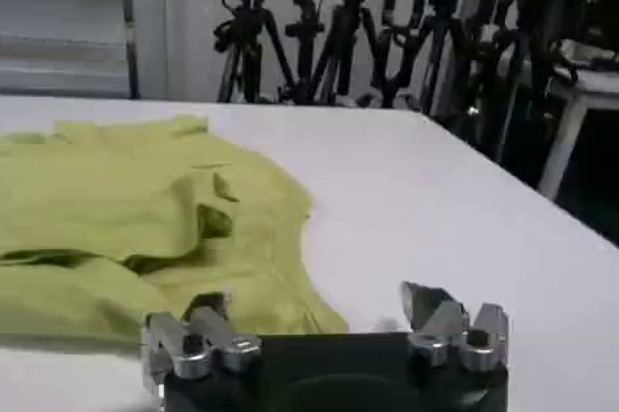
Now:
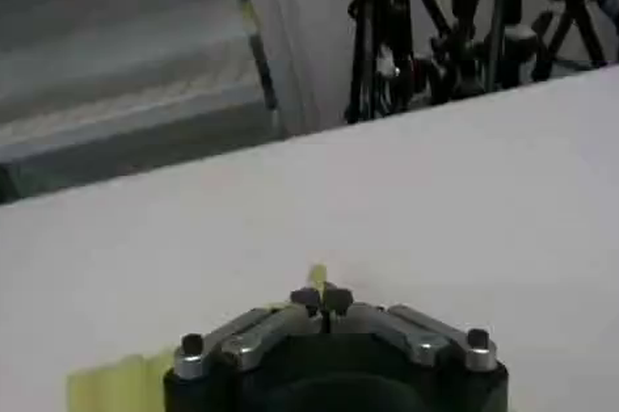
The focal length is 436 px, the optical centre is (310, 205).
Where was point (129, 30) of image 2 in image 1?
[19, 5]
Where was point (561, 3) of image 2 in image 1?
[379, 92]
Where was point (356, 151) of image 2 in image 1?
[170, 112]
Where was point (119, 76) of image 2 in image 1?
out of view
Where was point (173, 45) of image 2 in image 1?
[61, 32]
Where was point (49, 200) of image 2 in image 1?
out of view
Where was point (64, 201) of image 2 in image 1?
out of view
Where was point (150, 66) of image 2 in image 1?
[32, 42]
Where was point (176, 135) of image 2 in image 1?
hidden
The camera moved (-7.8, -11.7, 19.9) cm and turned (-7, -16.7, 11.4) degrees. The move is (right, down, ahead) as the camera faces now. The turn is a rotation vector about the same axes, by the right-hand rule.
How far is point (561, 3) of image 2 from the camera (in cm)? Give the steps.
Match in image 1: (379, 92)
Lens distortion: small
Without the rotation = (379, 92) rotated by (7, 16.7, -11.4) degrees = (491, -7)
Parallax in x = 491 − 561 = -70 px
Pixels from centre = 491 − 310 = 181 px
Depth = (focal length × move right − pixels from centre × move ahead) / parallax = (436 × (-7.8) − 181 × 19.9) / (-70) = (-3400.8 − 3601.9) / (-70) = -7002.7 / (-70) = 100.0 cm
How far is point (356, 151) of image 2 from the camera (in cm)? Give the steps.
Match in image 1: (170, 112)
Lens distortion: small
Without the rotation = (170, 112) rotated by (7, 16.7, -11.4) degrees = (279, 78)
Parallax in x = 279 − 356 = -77 px
Pixels from centre = 279 − 310 = -31 px
Depth = (focal length × move right − pixels from centre × move ahead) / parallax = (436 × (-7.8) − (-31) × 19.9) / (-77) = (-3400.8 − (-616.9)) / (-77) = -2783.9 / (-77) = 36.2 cm
